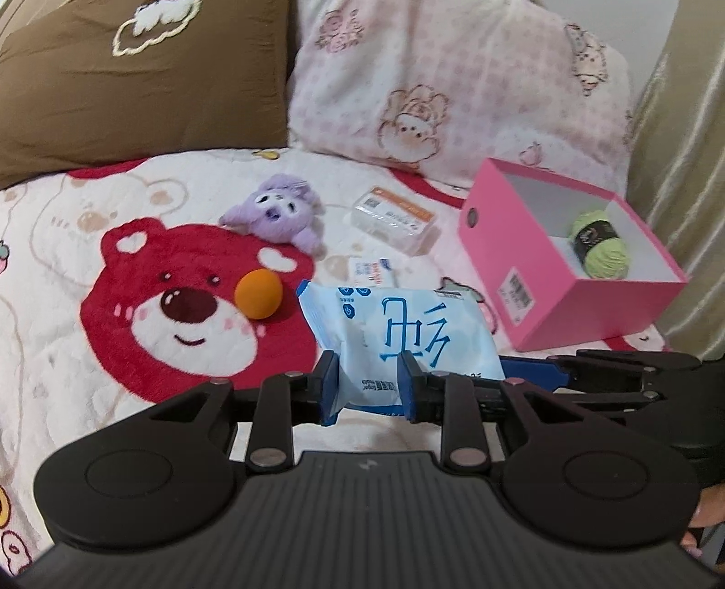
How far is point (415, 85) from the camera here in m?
0.43

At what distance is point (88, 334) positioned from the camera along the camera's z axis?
0.721ft

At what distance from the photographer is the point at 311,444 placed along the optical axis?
0.22m

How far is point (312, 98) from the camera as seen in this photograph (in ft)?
1.42

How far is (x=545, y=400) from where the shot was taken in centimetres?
7.9

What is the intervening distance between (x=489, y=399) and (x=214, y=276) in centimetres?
27.9

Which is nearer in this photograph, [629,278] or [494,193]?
[494,193]

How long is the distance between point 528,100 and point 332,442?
54.0 centimetres

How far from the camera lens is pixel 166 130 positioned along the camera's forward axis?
379 millimetres

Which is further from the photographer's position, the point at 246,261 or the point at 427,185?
the point at 427,185

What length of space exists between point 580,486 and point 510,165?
0.41m

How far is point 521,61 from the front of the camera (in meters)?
0.40

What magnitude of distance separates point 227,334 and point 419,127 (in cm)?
39.0

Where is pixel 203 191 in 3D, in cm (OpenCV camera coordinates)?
(-19.7, -12.5, 37.6)

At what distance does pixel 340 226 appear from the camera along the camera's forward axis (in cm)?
39.3

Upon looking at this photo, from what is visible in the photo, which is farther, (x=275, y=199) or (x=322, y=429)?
(x=275, y=199)

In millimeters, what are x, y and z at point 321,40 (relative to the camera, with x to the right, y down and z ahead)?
(-60, -366, 392)
